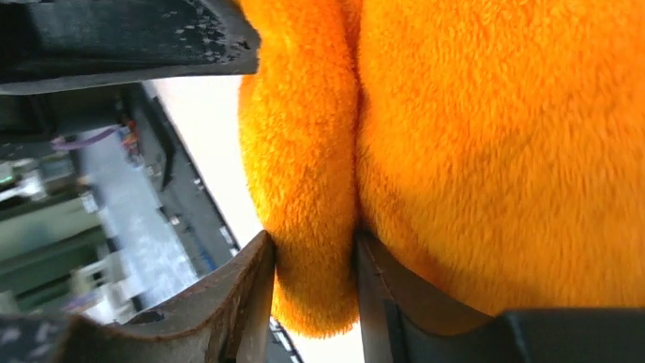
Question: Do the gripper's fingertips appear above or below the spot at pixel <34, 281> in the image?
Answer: Above.

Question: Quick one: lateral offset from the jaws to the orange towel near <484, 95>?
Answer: 1.6 in right.

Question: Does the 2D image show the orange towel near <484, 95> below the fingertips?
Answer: No.

